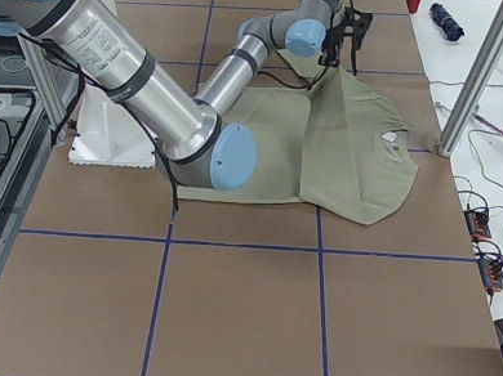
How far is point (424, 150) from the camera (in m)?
1.461
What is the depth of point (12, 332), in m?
1.105
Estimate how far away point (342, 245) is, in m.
1.255
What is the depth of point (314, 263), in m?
1.222
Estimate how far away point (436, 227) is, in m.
1.289
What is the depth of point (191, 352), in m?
1.079
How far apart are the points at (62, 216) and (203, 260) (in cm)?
41.7
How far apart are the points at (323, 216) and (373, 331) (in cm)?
35.6
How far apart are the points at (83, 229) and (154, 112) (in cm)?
61.7
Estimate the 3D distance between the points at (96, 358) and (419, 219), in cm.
91.7
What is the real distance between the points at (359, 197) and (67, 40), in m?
0.907
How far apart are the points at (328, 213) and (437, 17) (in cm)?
133.3
